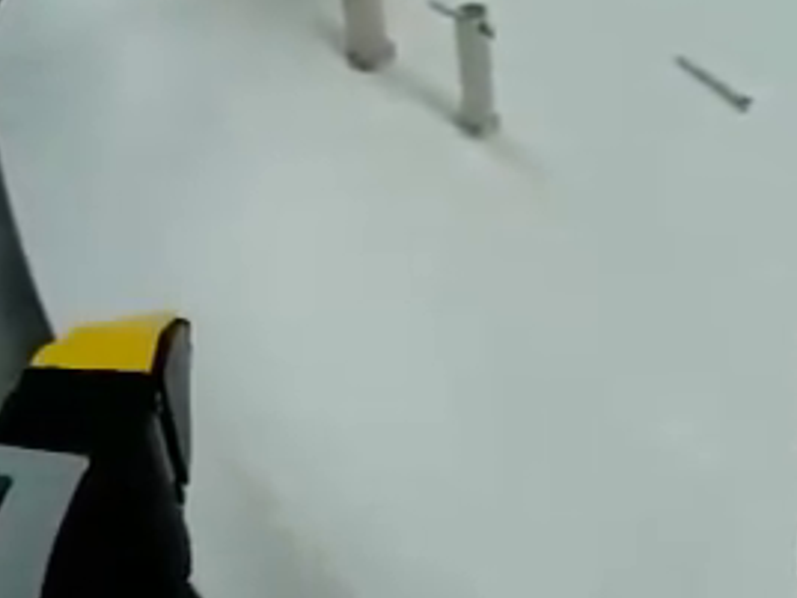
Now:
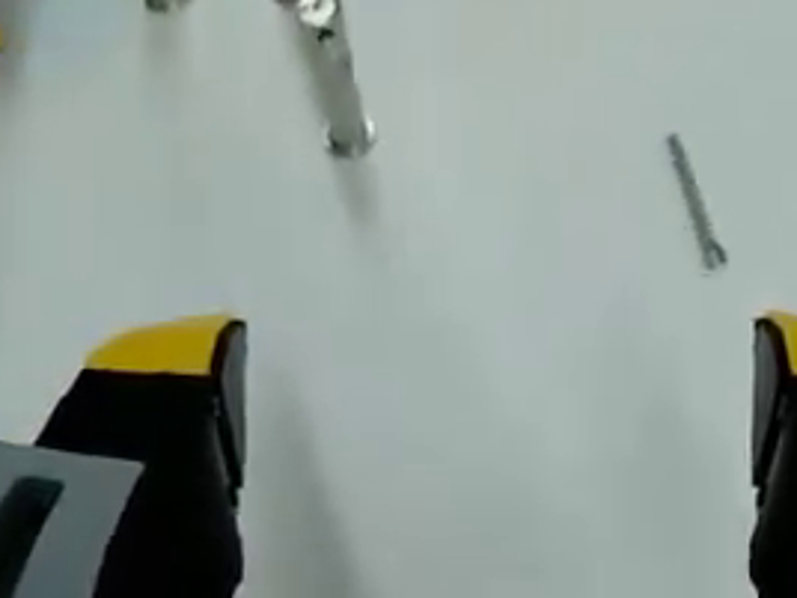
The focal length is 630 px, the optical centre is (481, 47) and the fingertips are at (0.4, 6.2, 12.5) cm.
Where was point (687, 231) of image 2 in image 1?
[717, 98]
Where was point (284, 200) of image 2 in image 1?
[456, 171]
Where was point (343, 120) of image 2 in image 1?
[481, 100]
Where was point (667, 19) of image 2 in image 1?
out of view
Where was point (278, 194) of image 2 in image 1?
[449, 170]
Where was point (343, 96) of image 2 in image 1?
[484, 77]
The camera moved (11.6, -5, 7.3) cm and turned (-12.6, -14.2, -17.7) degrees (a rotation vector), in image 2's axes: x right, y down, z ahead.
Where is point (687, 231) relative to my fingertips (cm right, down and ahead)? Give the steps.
Match in image 1: (717, 98)
Lens distortion: significant, but it mostly cancels in the depth
Without the rotation = (717, 98) rotated by (12.6, 14.2, 17.7) degrees = (904, 63)
Disparity in x = 904 - 687 = 217 px
Pixels from centre = 904 - 481 = 423 px
Depth = (focal length * move right - pixels from centre * move ahead) / disparity = (630 * 11.6 - 423 * 7.3) / 217 = (7308 - 3087.9) / 217 = 4220.1 / 217 = 19.4 cm
Right of the camera ≈ 6.8 cm
Down from the camera ≈ 6.1 cm
From the fingertips = (right, down, depth) - fingertips = (6.8, 6.1, 19.4) - (0.4, 6.2, 12.5) = (6.4, -0.1, 6.9) cm
Between the fingers? no
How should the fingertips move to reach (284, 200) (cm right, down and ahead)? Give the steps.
Match in image 1: (456, 171)
Lens distortion: small
Without the rotation = (456, 171) rotated by (12.6, 14.2, 17.7) degrees = (596, 44)
Disparity in x = 596 - 284 = 312 px
Pixels from centre = 596 - 481 = 115 px
Depth = (focal length * move right - pixels from centre * move ahead) / disparity = (630 * 11.6 - 115 * 7.3) / 312 = (7308 - 839.5) / 312 = 6468.5 / 312 = 20.7 cm
Right of the camera ≈ -6.9 cm
Down from the camera ≈ 5.4 cm
From the fingertips = (right, down, depth) - fingertips = (-6.9, 5.4, 20.7) - (0.4, 6.2, 12.5) = (-7.3, -0.8, 8.2) cm
Between the fingers? no
